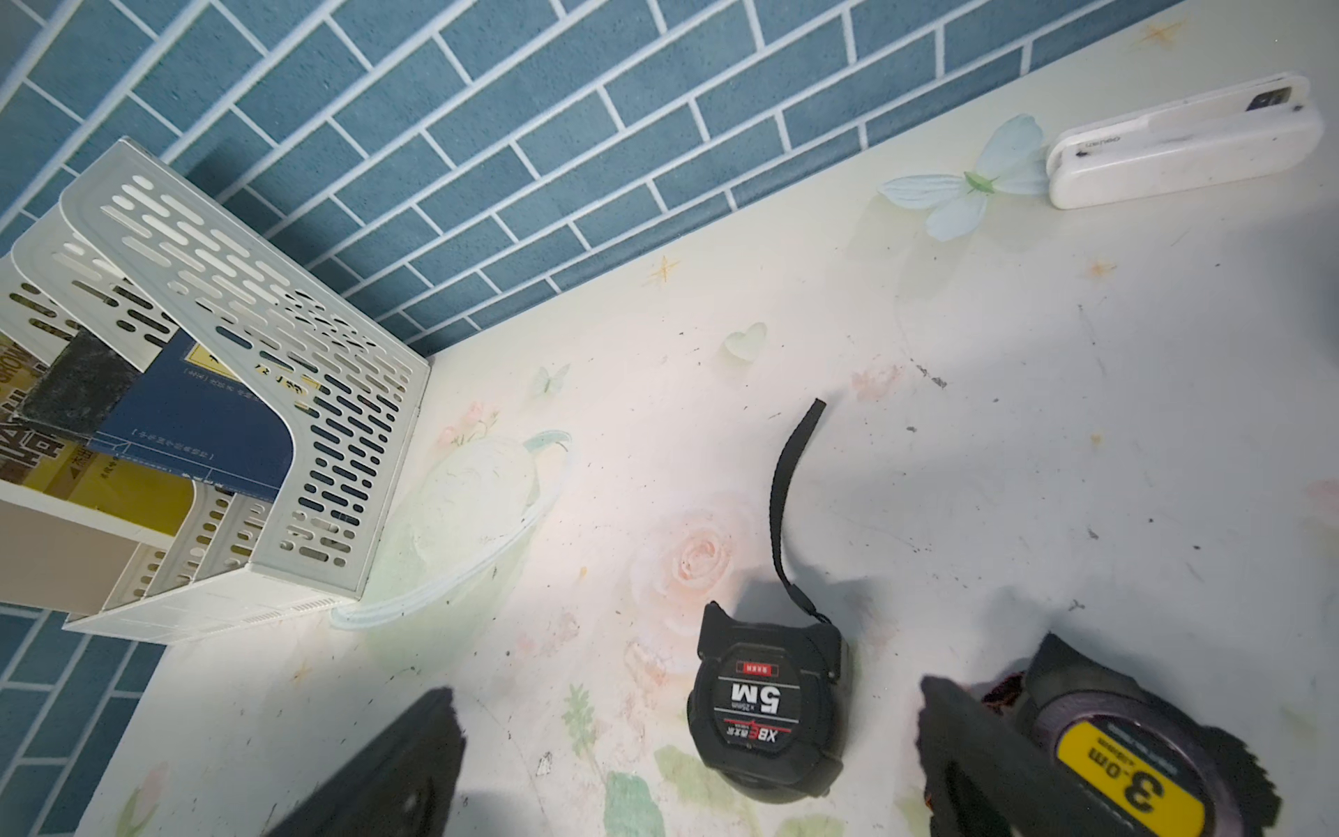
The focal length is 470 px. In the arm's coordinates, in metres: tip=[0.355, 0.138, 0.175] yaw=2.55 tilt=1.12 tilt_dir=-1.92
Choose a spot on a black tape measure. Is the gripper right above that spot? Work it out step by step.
Black tape measure: pixel (769, 695)
Going straight down, the gripper lands at: (819, 741)
Error right in the image ≈ -0.019 m
Error up in the image ≈ 0.016 m
Image right, in the arm's axes = (cos(yaw), sin(yaw)) = (cos(2.55), sin(2.55)) = (-0.830, 0.558)
Image up, in the arm's axes = (-sin(yaw), cos(yaw)) = (-0.558, -0.830)
Move = error right × image right + error up × image up = -0.019 × (-0.830, 0.558) + 0.016 × (-0.558, -0.830) = (0.007, -0.024) m
Goal = tip + move = (0.355, 0.138) + (0.007, -0.024) = (0.362, 0.114) m
Distance to move = √(0.007² + (-0.024)²) = 0.025 m
Lined up (within 0.02 m)? 0.025 ≥ 0.02, so no
